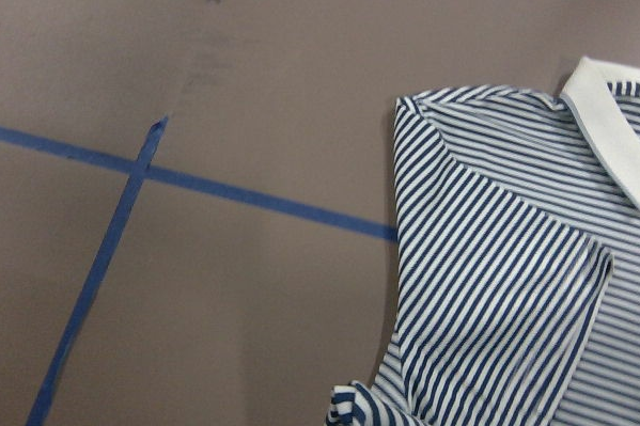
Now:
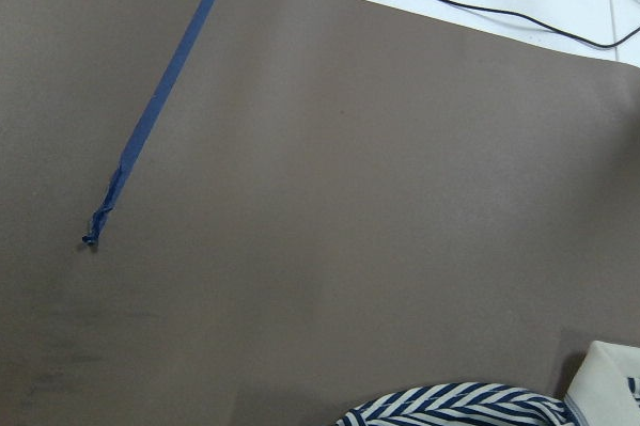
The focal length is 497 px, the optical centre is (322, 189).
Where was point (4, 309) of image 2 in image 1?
[163, 35]
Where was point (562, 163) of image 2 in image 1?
out of view
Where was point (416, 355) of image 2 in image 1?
[450, 68]
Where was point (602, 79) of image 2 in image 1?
out of view
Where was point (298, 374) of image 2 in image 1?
[366, 77]
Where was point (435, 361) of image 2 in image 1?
[464, 72]
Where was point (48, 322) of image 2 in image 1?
[193, 44]
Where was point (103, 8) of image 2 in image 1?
out of view
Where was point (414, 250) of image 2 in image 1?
[449, 3]
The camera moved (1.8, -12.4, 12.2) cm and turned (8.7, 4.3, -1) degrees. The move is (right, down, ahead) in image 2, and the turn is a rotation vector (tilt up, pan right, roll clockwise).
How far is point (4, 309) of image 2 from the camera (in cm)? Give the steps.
Match in image 1: (163, 35)
Lens distortion: small
With the camera's turn undone = (163, 35) rotated by (-8.7, -4.3, 1) degrees = (129, 109)
Disparity in y = 109 - 309 = -200 px
Pixels from centre = 109 - 189 = -80 px
Depth = (focal length * move down - pixels from centre * move ahead) / disparity = (497 * (-12.4) - (-80) * 12.2) / (-200) = (-6162.8 - (-976)) / (-200) = -5186.8 / (-200) = 25.9 cm
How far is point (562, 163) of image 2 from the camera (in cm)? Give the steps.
Match in image 1: out of view, so can't triangulate
Estimated depth: about 35.1 cm
